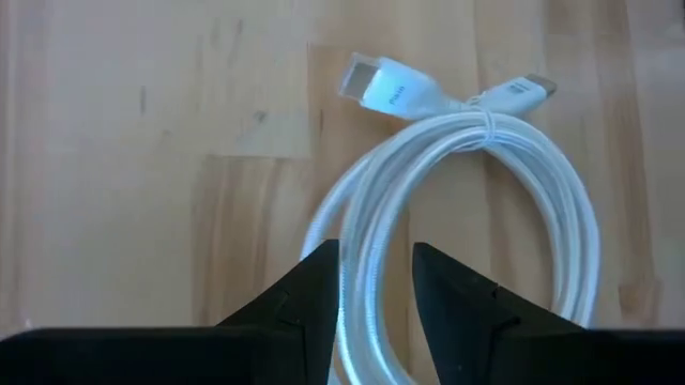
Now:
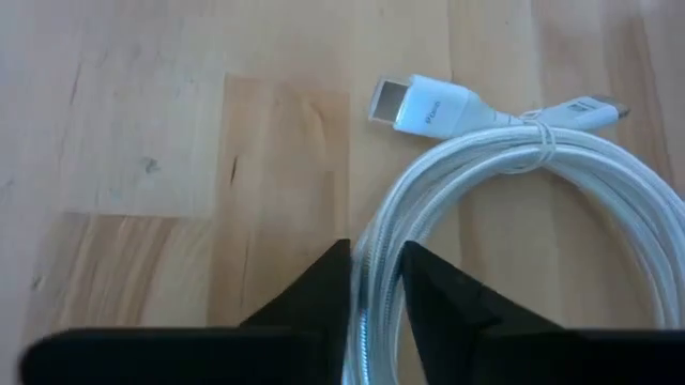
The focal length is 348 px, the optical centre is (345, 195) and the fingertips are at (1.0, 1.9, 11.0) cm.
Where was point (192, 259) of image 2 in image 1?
[298, 189]
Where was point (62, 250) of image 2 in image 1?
[209, 187]
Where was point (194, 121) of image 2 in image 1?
[289, 82]
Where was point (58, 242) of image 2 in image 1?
[205, 180]
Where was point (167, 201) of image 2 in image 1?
[277, 145]
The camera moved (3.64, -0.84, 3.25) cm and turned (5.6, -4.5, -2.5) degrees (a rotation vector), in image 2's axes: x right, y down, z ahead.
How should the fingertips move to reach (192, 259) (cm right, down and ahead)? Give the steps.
Same point in image 1: (298, 189)
Lens distortion: small
With the camera's turn undone = (298, 189) rotated by (-5.6, 4.5, 2.5) degrees = (325, 222)
Shift in x = 325 - 192 = 133 px
Pixels from centre = 325 - 345 = -20 px
Depth = (focal length · move right - pixels from centre · move ahead) / shift = (348 · 3.64 - (-20) · 3.25) / 133 = (1266.72 - (-65)) / 133 = 1331.72 / 133 = 10.0 cm
Right of the camera = (x - centre x) · depth / focal length = (192 - 345) · 10.0 / 348 = -4.4 cm
Down from the camera = (y - centre y) · depth / focal length = (259 - 195) · 10.0 / 348 = 1.8 cm
Offset = (right, down, depth) - fingertips = (-4.4, 1.8, 10.0) - (1.0, 1.9, 11.0) = (-5.4, -0.1, -1.0) cm
Between the fingers? no
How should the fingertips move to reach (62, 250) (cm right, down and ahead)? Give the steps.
Same point in image 1: (209, 187)
Lens distortion: small
With the camera's turn undone = (209, 187) rotated by (-5.6, 4.5, 2.5) degrees = (239, 216)
Shift in x = 239 - 62 = 177 px
Pixels from centre = 239 - 345 = -106 px
Depth = (focal length · move right - pixels from centre · move ahead) / shift = (348 · 3.64 - (-106) · 3.25) / 177 = (1266.72 - (-344.5)) / 177 = 1611.22 / 177 = 9.1 cm
Right of the camera = (x - centre x) · depth / focal length = (62 - 345) · 9.1 / 348 = -7.4 cm
Down from the camera = (y - centre y) · depth / focal length = (250 - 195) · 9.1 / 348 = 1.4 cm
Offset = (right, down, depth) - fingertips = (-7.4, 1.4, 9.1) - (1.0, 1.9, 11.0) = (-8.4, -0.5, -1.9) cm
Between the fingers? no
